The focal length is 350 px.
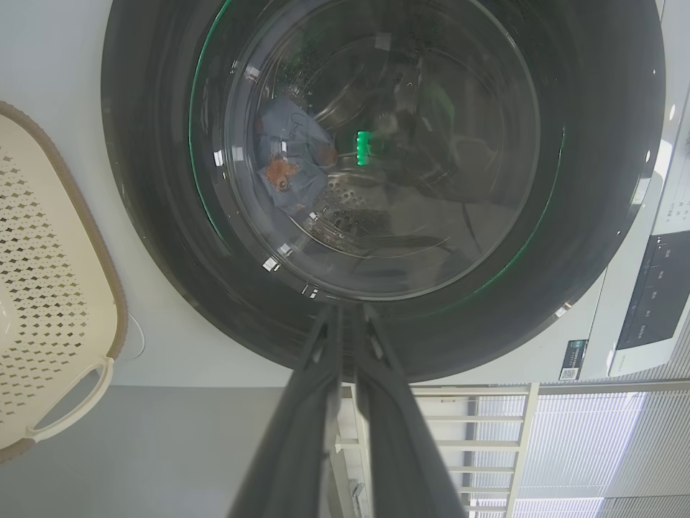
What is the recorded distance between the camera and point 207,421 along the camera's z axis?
0.853m

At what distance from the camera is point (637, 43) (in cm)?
25.4

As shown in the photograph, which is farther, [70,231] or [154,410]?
[154,410]

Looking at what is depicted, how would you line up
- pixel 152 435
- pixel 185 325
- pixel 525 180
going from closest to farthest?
pixel 525 180 → pixel 185 325 → pixel 152 435

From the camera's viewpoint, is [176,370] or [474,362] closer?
[474,362]

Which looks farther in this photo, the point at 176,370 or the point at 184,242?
the point at 176,370

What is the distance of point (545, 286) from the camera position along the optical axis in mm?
339

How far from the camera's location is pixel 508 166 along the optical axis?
13.46 inches

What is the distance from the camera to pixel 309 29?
1.106 ft

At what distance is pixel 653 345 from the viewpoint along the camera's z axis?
16.73 inches

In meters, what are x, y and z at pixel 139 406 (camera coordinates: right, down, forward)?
(-0.381, 0.276, 0.640)

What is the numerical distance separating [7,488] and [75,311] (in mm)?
231

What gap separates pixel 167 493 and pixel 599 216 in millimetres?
877

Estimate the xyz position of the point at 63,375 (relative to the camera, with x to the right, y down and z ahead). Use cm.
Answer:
(-31.8, 13.1, 38.9)

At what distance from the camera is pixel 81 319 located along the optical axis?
0.434 meters

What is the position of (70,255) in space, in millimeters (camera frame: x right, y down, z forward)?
(-322, -4, 414)

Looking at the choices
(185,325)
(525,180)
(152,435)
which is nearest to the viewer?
(525,180)

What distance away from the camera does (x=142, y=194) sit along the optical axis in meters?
0.338

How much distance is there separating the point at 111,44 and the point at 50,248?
252 mm

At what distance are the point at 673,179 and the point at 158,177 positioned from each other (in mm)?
517

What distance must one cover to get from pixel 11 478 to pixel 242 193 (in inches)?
18.05

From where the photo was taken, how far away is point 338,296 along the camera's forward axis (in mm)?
391

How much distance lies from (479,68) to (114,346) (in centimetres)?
50.5
